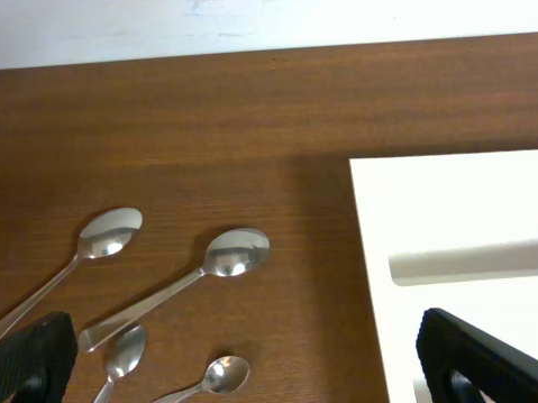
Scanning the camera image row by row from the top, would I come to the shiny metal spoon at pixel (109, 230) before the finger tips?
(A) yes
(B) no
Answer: A
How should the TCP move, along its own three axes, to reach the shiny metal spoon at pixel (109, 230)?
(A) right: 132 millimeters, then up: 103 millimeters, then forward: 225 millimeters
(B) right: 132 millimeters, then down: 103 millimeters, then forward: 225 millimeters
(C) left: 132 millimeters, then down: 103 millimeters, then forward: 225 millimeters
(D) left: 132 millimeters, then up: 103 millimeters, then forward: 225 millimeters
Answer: C
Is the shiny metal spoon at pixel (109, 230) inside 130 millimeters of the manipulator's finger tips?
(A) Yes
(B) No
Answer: B
